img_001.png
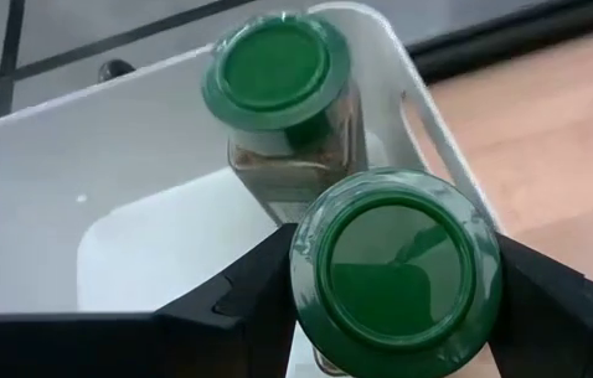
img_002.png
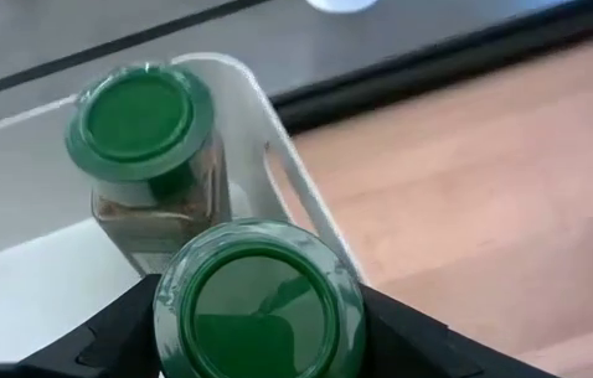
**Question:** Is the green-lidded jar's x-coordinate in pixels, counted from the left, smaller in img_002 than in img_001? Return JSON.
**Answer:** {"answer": "yes"}

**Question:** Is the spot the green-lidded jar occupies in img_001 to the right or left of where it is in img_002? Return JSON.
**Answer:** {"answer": "right"}

